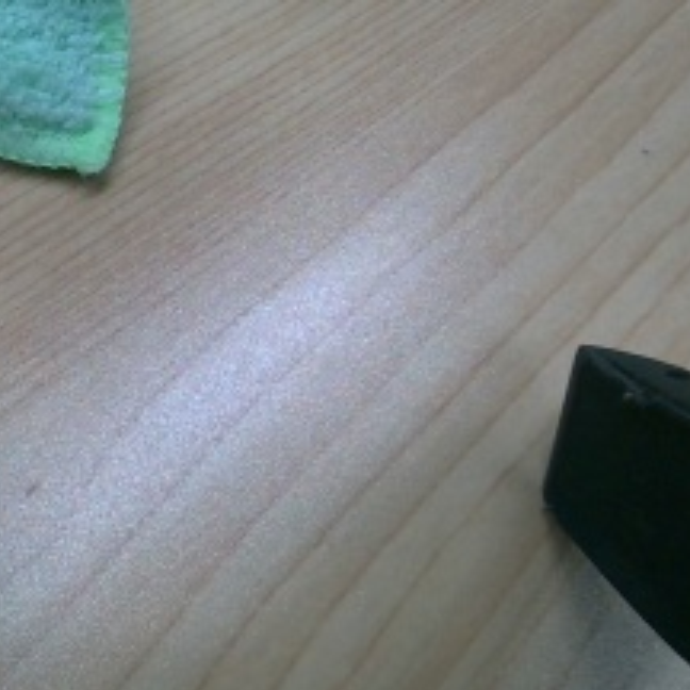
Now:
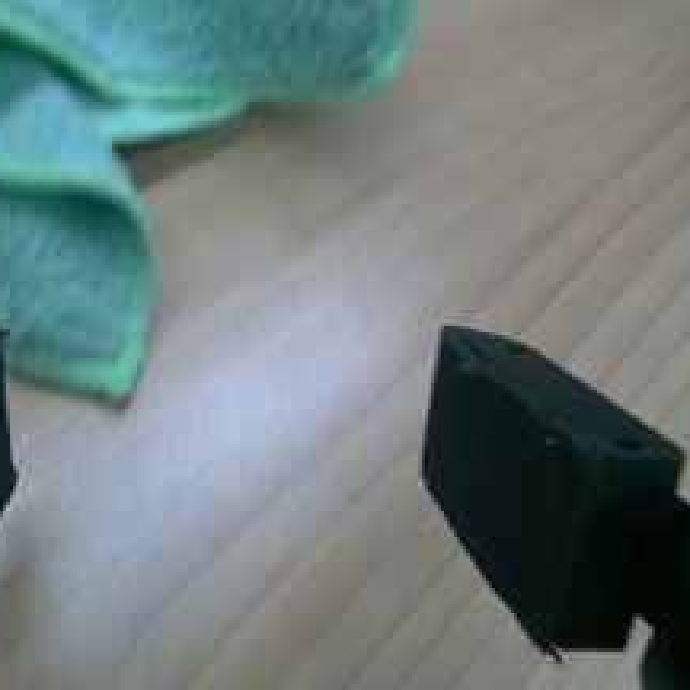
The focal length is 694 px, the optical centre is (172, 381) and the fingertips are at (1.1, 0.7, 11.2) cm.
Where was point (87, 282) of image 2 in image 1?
[48, 38]
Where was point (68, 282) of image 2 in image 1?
[24, 39]
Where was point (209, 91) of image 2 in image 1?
out of view
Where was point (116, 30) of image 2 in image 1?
out of view
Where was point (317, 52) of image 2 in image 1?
out of view
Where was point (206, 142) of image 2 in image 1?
out of view
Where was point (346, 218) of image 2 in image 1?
out of view
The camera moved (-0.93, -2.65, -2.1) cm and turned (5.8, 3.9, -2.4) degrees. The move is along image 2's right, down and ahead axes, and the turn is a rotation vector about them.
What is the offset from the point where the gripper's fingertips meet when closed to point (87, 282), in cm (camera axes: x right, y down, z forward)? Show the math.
Same point in image 1: (48, 38)
Lens distortion: small
Corrected for the turn = (48, 38) rotated by (-5.8, -3.9, 2.4) degrees = (18, 112)
Disparity in y = 112 - 282 = -170 px
Pixels from centre = 112 - 381 = -269 px
Depth = (focal length * move down - pixels from centre * move ahead) / disparity = (694 * (-2.65) - (-269) * (-2.1)) / (-170) = (-1839.1 - 564.9) / (-170) = -2404 / (-170) = 14.1 cm
Right of the camera = (x - centre x) * depth / focal length = (87 - 172) * 14.1 / 694 = -1.7 cm
Down from the camera = (y - centre y) * depth / focal length = (282 - 381) * 14.1 / 694 = -2.0 cm
From the fingertips = (right, down, depth) - fingertips = (-1.7, -2.0, 14.1) - (1.1, 0.7, 11.2) = (-2.8, -2.7, 2.9) cm
Between the fingers? no
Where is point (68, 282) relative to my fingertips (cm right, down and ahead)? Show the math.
Same point in image 1: (24, 39)
Lens distortion: small
Corrected for the turn = (24, 39) rotated by (-5.8, -3.9, 2.4) degrees = (-6, 111)
Disparity in y = 111 - 282 = -171 px
Pixels from centre = 111 - 381 = -270 px
Depth = (focal length * move down - pixels from centre * move ahead) / disparity = (694 * (-2.65) - (-270) * (-2.1)) / (-171) = (-1839.1 - 567) / (-171) = -2406.1 / (-171) = 14.1 cm
Right of the camera = (x - centre x) * depth / focal length = (68 - 172) * 14.1 / 694 = -2.1 cm
Down from the camera = (y - centre y) * depth / focal length = (282 - 381) * 14.1 / 694 = -2.0 cm
From the fingertips = (right, down, depth) - fingertips = (-2.1, -2.0, 14.1) - (1.1, 0.7, 11.2) = (-3.2, -2.7, 2.9) cm
Between the fingers? no
